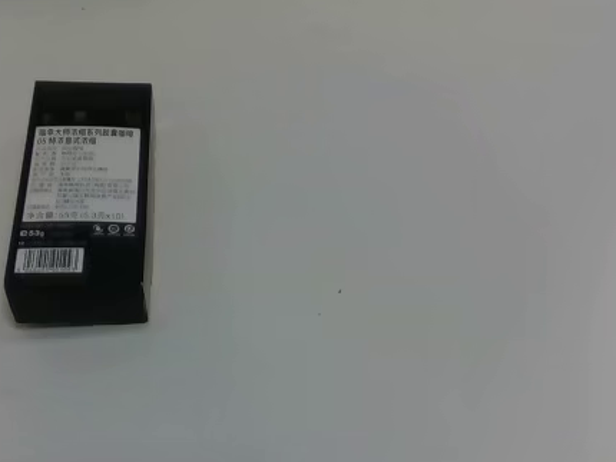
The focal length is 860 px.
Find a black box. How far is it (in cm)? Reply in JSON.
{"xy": [83, 203], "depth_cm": 45.4}
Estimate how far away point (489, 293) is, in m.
0.456
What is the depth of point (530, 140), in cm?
52.2
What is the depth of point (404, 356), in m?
0.436
